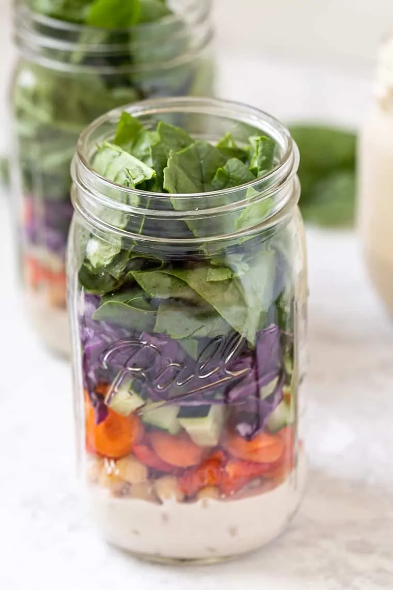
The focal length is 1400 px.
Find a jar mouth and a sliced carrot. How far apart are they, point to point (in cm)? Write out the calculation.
Jar mouth: at (200, 201), depth ≈ 50.9 cm
Sliced carrot: at (255, 447), depth ≈ 54.7 cm
Difference in the image plane ≈ 9.6 cm
Depth difference = 54.7 - 50.9 = 3.8 cm
Straight-line distance = √(difference in the image plane² + depth difference²) = √(9.6² + 3.8²) = 10.3 cm
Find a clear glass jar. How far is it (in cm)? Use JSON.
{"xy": [191, 346], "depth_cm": 52.2}
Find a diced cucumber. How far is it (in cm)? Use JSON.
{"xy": [202, 424], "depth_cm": 53.4}
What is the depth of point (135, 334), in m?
0.53
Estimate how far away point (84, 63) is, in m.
0.65
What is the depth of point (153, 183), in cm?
52.4
